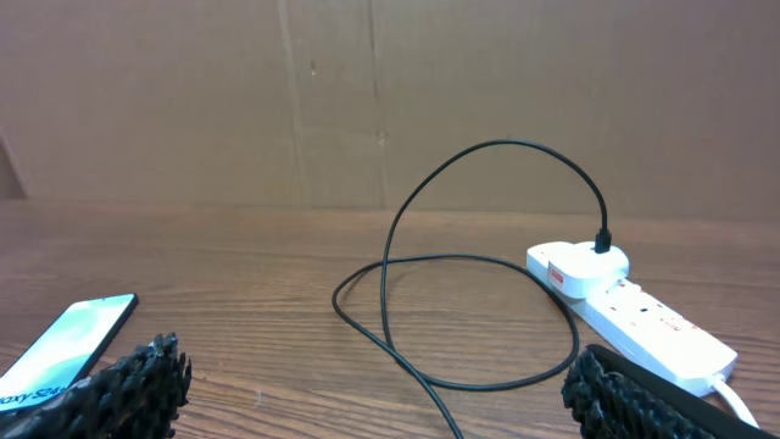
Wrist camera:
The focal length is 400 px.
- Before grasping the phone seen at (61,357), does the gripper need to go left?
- Yes
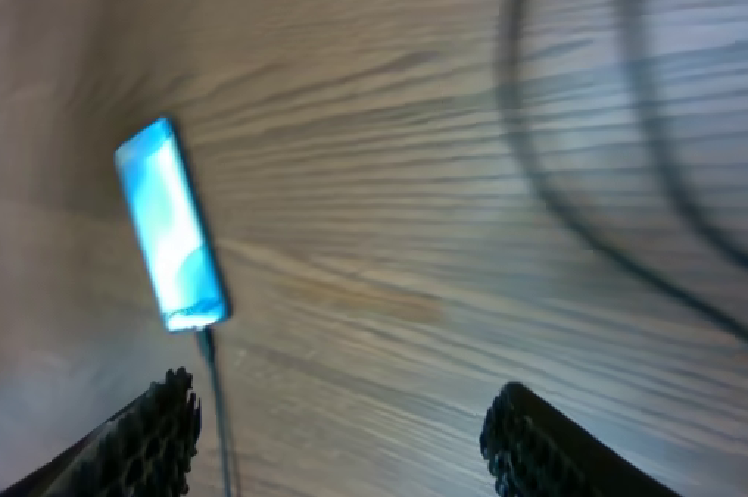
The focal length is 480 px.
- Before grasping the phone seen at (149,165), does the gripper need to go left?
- Yes
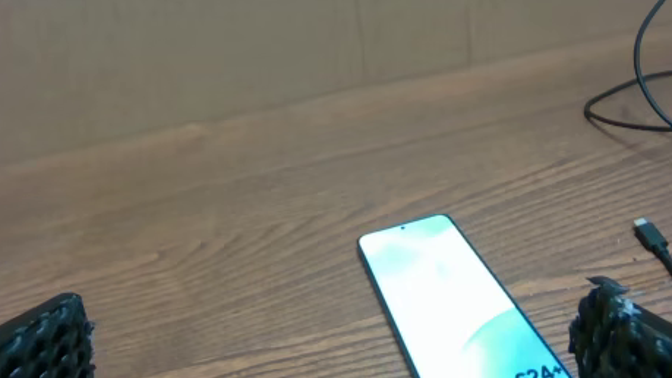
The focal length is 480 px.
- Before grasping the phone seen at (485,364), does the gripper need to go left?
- No
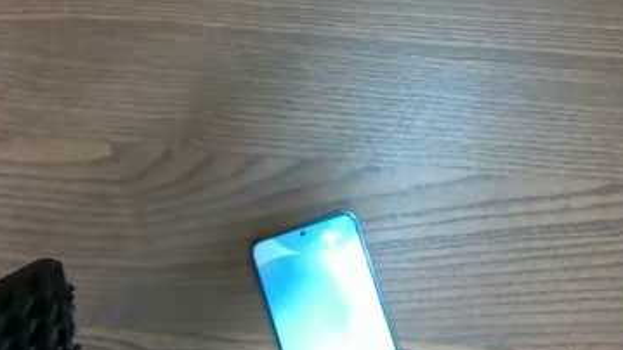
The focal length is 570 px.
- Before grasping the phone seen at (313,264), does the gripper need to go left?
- Yes
